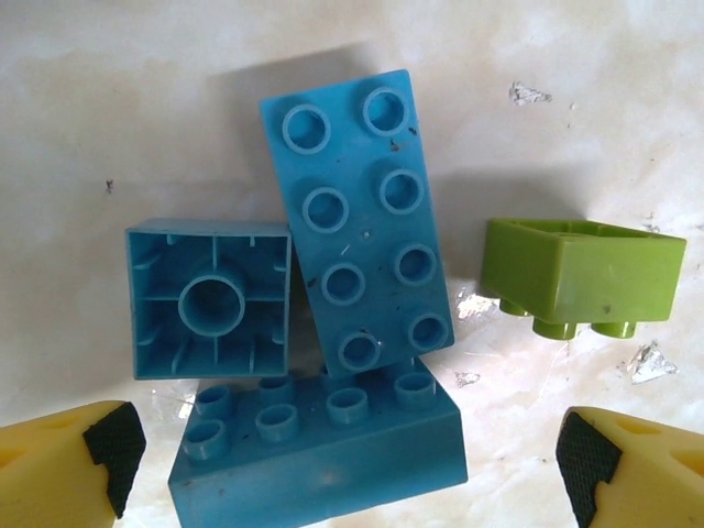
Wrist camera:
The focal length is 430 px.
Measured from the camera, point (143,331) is 3.5 in away.
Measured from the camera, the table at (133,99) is 3.9 in away.
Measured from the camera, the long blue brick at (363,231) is 3.7 in away.
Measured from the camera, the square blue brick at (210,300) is 3.8 in away.
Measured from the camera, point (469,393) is 5.2 in away.
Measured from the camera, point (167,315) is 3.8 in away.
